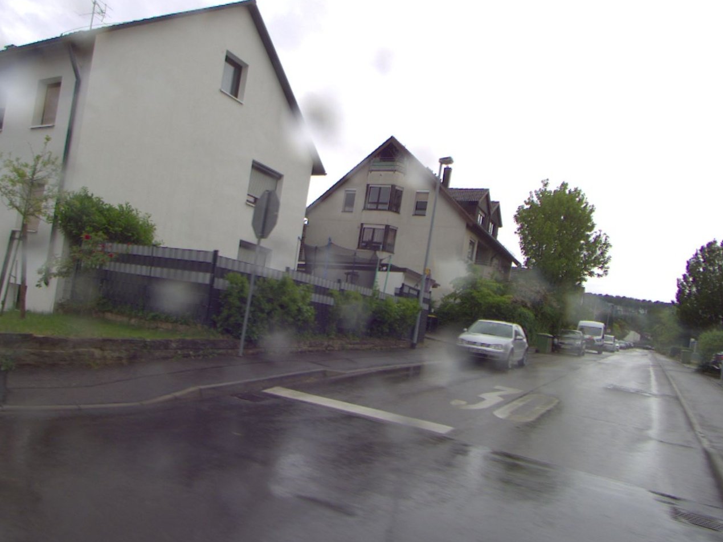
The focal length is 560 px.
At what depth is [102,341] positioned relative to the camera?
779 centimetres

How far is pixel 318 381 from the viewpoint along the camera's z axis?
1016cm

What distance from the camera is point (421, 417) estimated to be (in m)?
8.19

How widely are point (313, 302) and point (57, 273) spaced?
5.86m

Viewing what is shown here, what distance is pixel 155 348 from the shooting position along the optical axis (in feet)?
28.2

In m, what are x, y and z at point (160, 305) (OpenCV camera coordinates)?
(-4.07, 0.66, 11.02)

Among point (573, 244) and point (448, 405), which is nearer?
point (448, 405)

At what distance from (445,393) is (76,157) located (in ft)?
33.5

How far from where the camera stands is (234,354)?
34.1ft

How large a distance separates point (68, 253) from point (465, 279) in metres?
24.6

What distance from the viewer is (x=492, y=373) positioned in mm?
17273

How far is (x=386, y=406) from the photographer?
8641mm

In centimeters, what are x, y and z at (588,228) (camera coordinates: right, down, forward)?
(1586, -283, 4189)

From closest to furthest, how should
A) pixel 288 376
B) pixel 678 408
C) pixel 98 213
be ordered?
pixel 288 376, pixel 98 213, pixel 678 408

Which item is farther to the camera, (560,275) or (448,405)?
(560,275)

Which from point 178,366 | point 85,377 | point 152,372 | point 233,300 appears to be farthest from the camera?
point 233,300

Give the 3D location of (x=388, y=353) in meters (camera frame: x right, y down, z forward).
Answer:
(0.74, 2.25, 16.04)

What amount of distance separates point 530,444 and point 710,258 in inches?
2288

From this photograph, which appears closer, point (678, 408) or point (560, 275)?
point (678, 408)

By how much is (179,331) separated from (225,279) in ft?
4.30

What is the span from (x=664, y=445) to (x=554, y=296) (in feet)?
113

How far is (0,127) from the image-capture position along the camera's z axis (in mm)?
16267

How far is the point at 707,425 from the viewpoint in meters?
11.5
